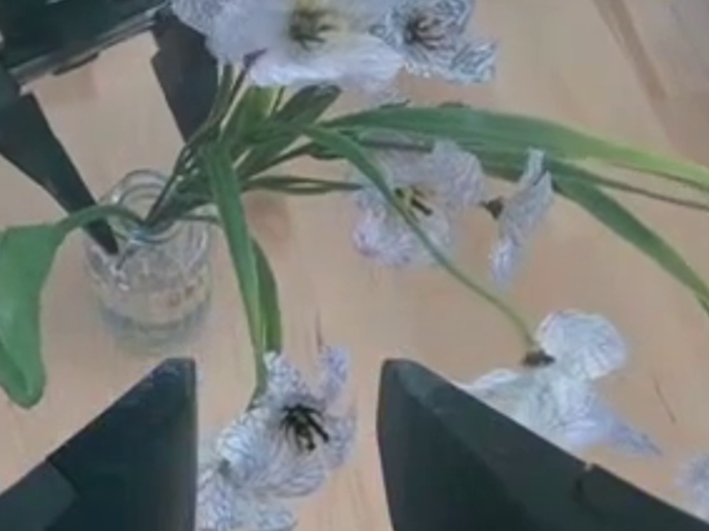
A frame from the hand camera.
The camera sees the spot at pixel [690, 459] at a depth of 0.43 m.
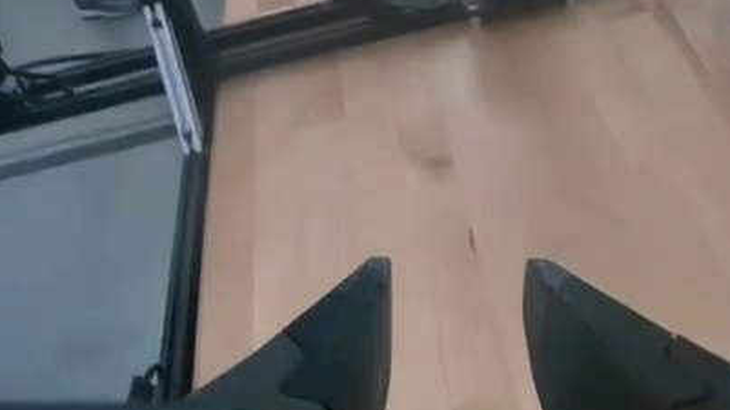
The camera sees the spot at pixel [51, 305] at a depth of 1.58 m.
